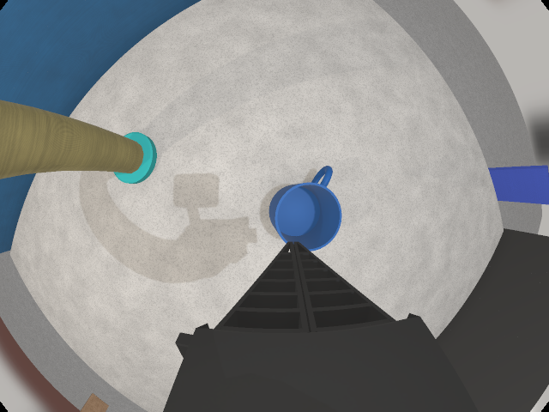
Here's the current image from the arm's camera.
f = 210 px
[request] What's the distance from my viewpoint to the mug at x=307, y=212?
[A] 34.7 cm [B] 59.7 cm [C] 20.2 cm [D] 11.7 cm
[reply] [A]
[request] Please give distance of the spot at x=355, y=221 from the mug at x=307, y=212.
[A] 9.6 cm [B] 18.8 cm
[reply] [A]
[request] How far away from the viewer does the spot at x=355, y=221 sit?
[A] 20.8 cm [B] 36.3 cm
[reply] [B]
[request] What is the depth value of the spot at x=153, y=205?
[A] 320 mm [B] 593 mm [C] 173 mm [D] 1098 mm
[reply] [A]
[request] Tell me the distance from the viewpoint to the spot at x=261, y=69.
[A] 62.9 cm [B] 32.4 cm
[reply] [B]
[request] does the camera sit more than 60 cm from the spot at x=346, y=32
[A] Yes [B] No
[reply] [B]
